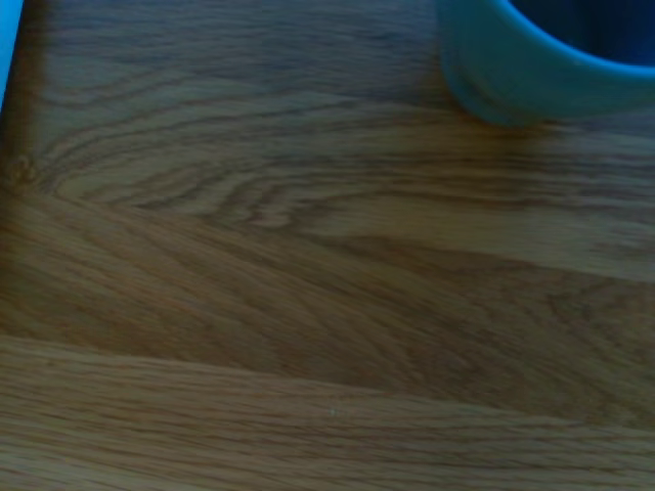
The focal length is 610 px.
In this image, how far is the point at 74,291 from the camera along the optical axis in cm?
28.8

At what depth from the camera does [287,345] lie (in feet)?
0.937

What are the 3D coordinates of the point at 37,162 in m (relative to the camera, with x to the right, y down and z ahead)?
(-0.140, -0.041, 0.290)

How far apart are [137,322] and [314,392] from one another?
89 millimetres

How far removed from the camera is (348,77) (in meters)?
0.290

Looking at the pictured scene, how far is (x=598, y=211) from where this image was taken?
286 mm

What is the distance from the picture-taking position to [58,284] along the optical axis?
0.947ft

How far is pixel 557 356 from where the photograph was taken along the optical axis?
0.283 metres

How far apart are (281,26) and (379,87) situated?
0.178 feet

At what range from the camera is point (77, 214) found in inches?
11.40

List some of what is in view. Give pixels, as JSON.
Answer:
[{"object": "small teal-blue mug", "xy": [542, 61]}]

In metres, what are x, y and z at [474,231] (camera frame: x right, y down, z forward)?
(0.064, -0.008, 0.286)

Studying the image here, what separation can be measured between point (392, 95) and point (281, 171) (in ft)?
0.207

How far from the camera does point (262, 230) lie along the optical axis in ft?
0.943

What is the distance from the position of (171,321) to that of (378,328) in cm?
9.7
